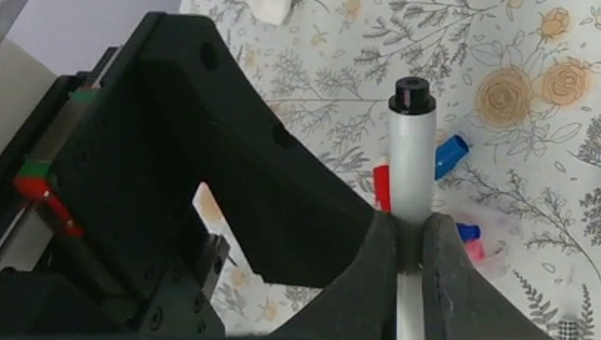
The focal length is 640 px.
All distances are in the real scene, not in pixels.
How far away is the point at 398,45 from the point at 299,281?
27.5cm

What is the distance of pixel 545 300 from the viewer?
1.157 feet

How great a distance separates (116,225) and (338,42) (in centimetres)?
36.1

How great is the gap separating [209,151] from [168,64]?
0.028 meters

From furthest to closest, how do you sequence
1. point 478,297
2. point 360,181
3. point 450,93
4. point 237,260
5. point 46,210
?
point 237,260, point 360,181, point 450,93, point 46,210, point 478,297

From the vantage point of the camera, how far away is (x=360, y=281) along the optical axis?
10.2 centimetres

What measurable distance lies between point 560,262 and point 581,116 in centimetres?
8.6

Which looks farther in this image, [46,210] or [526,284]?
[526,284]

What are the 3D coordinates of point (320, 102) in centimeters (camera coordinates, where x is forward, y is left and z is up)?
(50.3, -1.7, 5.2)

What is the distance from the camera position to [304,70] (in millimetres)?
520

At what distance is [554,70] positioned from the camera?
1.204ft

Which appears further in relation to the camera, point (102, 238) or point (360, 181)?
point (360, 181)

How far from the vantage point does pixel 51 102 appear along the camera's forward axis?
0.529ft

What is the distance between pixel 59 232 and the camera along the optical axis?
0.156 metres

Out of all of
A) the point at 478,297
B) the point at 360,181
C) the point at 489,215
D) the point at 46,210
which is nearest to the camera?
the point at 478,297

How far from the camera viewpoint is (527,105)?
1.237 feet

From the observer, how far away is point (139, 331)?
0.563 feet

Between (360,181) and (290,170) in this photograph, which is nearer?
(290,170)

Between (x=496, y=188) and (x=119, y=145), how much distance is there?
277mm

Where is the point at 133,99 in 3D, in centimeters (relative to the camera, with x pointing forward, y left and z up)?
(16.7, 4.0, 1.7)

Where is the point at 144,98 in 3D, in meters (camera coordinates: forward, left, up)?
(0.171, 0.038, 0.018)

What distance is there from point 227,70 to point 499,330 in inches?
4.66

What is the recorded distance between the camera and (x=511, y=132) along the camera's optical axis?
1.254ft
